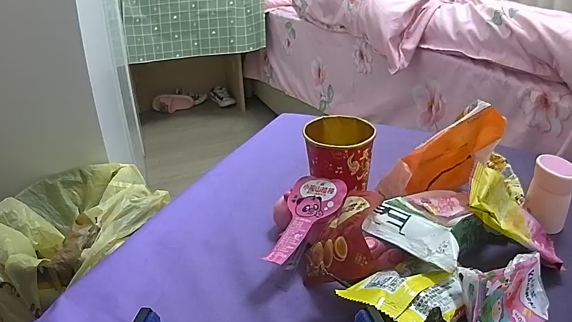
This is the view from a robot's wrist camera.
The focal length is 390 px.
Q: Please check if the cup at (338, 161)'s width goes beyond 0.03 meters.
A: yes
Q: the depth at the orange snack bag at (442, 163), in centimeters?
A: about 29.8 centimeters
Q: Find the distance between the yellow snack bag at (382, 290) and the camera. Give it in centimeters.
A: about 21.9 centimeters
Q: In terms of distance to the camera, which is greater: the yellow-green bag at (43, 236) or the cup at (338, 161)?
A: the yellow-green bag
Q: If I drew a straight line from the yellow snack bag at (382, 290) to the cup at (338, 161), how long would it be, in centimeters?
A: about 14.2 centimeters
